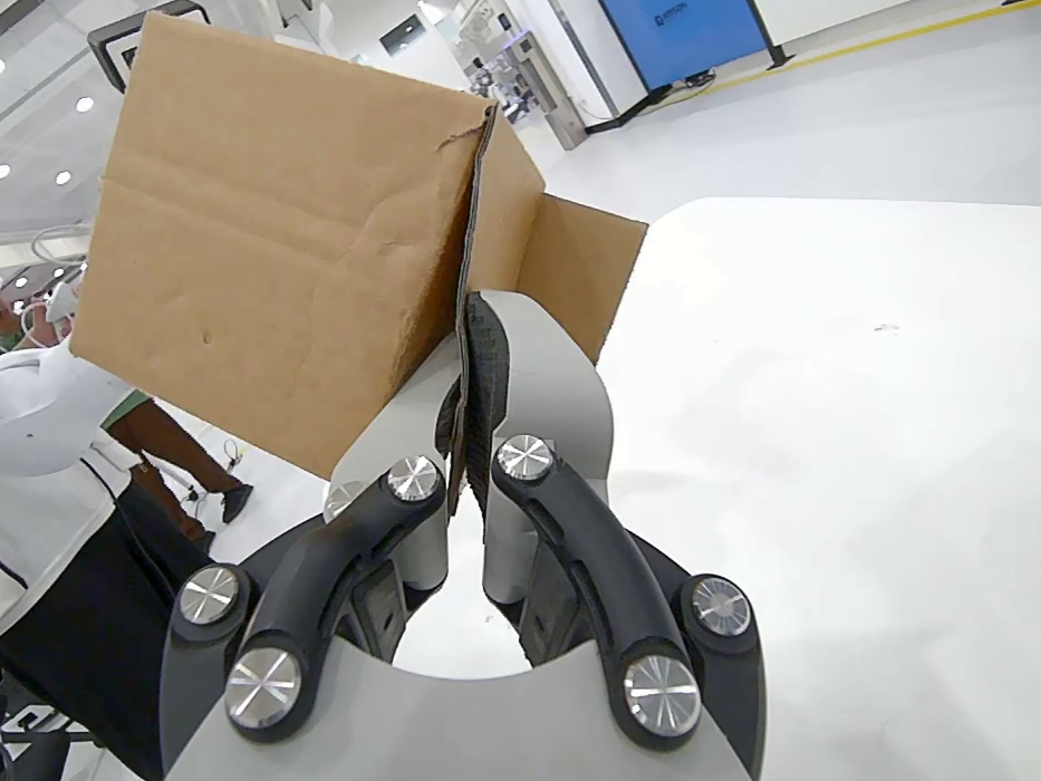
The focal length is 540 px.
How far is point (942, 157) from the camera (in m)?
1.55
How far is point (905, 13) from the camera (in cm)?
259.9
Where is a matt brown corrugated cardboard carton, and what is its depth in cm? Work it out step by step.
Location: (273, 242)
Edges: (303, 467), (407, 80)
Span in the image = sqrt((407 - 303)^2 + (467 - 80)^2) = 401 px
Real span ≈ 8.5 cm
Depth = focal length * real span / span in the image = 540 * 8.5 / 401 = 11.4 cm
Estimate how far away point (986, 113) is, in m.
1.57
